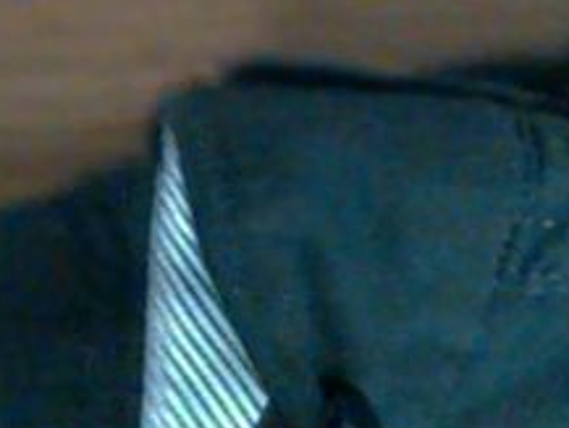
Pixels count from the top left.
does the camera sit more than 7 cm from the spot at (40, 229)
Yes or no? yes
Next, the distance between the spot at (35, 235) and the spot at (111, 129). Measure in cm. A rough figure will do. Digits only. 2
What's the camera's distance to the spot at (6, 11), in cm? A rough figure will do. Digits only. 15
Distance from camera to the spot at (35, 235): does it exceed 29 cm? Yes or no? no
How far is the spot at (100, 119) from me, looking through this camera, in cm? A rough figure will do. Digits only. 16
